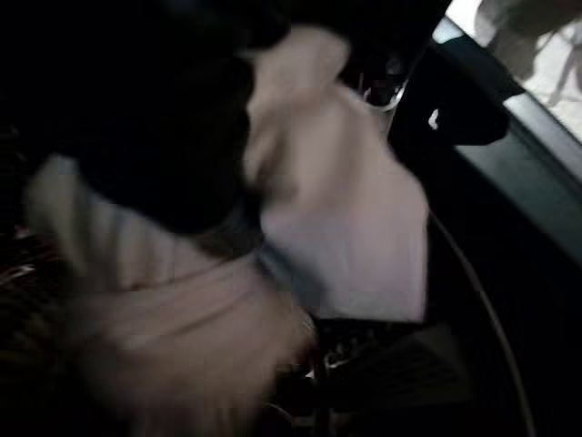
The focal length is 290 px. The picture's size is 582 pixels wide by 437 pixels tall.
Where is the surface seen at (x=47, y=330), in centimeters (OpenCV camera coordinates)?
(-11.8, 5.1, 14.8)

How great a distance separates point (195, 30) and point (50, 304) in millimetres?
167

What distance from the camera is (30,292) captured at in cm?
16.1

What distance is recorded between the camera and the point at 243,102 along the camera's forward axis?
0.207 ft

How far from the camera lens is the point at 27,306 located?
156mm

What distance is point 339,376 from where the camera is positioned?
0.331 feet

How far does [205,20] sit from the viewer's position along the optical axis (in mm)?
60

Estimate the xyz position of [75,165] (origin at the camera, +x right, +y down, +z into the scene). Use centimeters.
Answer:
(-4.7, -1.6, 6.7)

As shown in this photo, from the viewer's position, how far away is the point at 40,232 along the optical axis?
0.083 metres

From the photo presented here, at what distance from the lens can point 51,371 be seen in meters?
0.134

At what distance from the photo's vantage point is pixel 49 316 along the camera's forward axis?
157 millimetres

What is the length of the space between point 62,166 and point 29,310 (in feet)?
0.434
